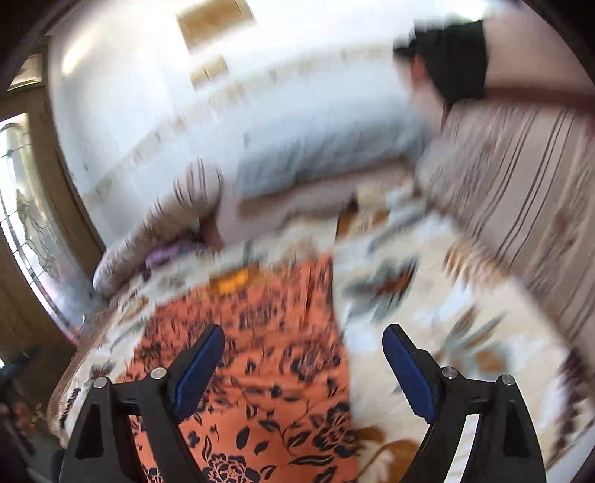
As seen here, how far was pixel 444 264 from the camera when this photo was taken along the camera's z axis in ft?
1.111

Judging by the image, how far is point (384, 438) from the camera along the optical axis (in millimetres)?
172

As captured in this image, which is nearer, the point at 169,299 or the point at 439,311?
the point at 439,311

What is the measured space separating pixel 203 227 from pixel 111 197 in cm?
81.1

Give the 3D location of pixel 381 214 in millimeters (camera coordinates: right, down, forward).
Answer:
(206, -121, 555)

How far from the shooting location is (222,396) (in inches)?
10.54

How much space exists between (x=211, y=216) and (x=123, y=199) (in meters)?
0.747

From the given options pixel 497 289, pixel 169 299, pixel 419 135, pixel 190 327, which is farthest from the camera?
pixel 169 299

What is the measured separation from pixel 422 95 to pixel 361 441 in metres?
0.951

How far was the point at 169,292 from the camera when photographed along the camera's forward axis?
0.619 m

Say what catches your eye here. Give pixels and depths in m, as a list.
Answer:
- cream leaf-patterned bed cover [427, 297]: 0.305 m

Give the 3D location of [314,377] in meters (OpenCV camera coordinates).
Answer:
(0.015, 0.145, 0.260)

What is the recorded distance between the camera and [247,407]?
0.247 m

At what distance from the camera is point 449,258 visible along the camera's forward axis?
0.345m

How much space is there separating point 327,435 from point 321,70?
1.040m

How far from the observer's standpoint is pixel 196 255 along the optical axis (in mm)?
731

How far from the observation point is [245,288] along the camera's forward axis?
0.481m

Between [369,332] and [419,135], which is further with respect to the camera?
[419,135]
